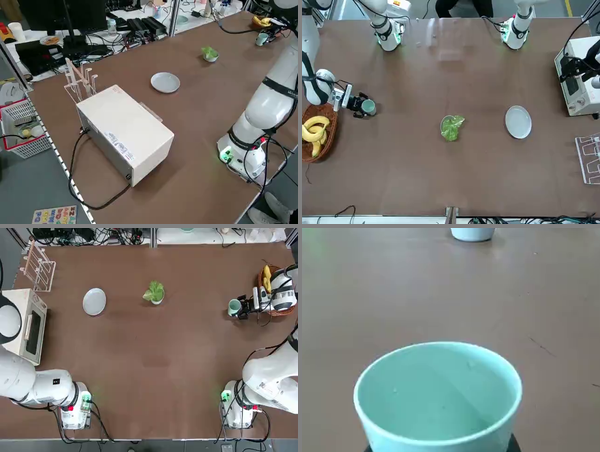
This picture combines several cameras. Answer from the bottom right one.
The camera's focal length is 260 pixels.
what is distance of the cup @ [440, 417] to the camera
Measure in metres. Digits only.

0.153

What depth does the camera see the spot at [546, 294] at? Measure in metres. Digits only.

0.385

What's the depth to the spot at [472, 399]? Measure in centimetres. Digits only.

14.4

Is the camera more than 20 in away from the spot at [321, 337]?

No.

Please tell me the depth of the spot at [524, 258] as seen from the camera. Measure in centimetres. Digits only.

51.5

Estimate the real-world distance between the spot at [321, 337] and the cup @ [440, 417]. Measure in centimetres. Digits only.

20.5

